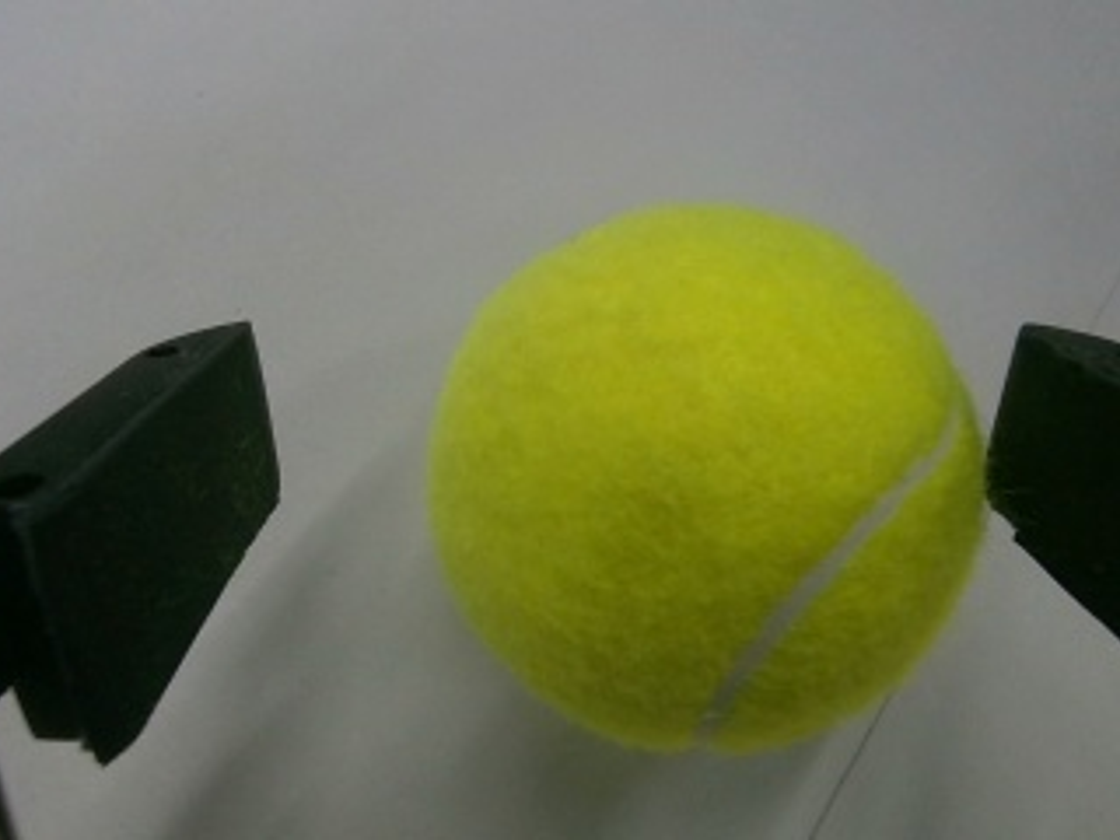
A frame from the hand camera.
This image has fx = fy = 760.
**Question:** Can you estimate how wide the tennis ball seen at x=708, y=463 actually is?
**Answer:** 5.2 cm

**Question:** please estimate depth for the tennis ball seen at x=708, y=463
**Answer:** 6.4 cm

